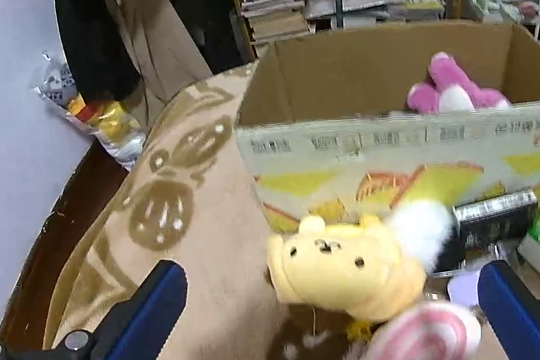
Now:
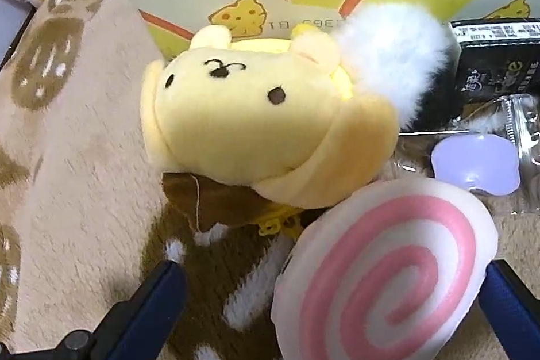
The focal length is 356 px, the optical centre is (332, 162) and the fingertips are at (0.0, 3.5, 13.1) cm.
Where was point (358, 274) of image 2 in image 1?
[405, 349]
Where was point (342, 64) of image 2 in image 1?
[393, 243]
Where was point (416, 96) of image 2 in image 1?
[435, 257]
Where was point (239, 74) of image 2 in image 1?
[337, 250]
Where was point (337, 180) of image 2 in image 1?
[393, 305]
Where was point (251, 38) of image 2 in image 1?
[336, 224]
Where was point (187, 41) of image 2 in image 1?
[295, 224]
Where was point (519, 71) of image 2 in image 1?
[499, 228]
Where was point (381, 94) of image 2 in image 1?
[416, 259]
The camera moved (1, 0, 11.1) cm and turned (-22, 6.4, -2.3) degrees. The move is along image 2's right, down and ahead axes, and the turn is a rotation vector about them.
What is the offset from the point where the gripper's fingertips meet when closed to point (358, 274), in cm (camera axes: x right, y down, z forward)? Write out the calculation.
In image 1: (405, 349)
Lens distortion: too large to triangulate
Depth by eye ~ 9.4 cm
Right of the camera = (x - centre x) * depth / focal length = (358 - 332) * 9.4 / 356 = 0.7 cm
Down from the camera = (y - centre y) * depth / focal length = (274 - 162) * 9.4 / 356 = 3.0 cm
Offset = (right, down, depth) - fingertips = (0.7, 3.0, 9.4) - (0.0, 3.5, 13.1) = (0.7, -0.5, -3.7) cm
If I closed now, would that point be between the fingertips? maybe
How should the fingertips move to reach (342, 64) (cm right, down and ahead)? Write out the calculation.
In image 1: (393, 243)
Lens distortion: too large to triangulate
Depth by eye ~ 12.8 cm
Right of the camera = (x - centre x) * depth / focal length = (342 - 332) * 12.8 / 356 = 0.4 cm
Down from the camera = (y - centre y) * depth / focal length = (64 - 162) * 12.8 / 356 = -3.5 cm
Offset = (right, down, depth) - fingertips = (0.4, -3.5, 12.8) - (0.0, 3.5, 13.1) = (0.4, -7.0, -0.3) cm
If I closed now, would that point be between the fingertips? no
